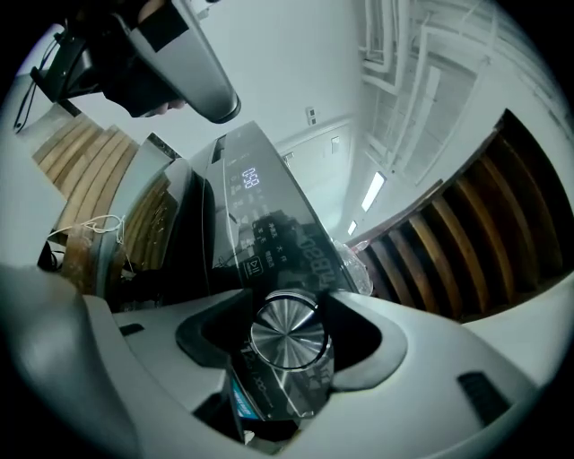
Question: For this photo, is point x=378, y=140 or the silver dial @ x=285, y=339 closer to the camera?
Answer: silver dial @ x=285, y=339

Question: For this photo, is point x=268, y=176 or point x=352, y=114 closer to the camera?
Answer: point x=268, y=176

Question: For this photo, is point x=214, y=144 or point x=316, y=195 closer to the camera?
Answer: point x=214, y=144

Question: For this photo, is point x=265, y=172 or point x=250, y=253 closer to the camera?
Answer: point x=250, y=253

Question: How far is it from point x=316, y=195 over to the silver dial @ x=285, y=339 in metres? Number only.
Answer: 2.714

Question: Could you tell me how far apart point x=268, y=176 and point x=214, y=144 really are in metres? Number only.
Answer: 0.274

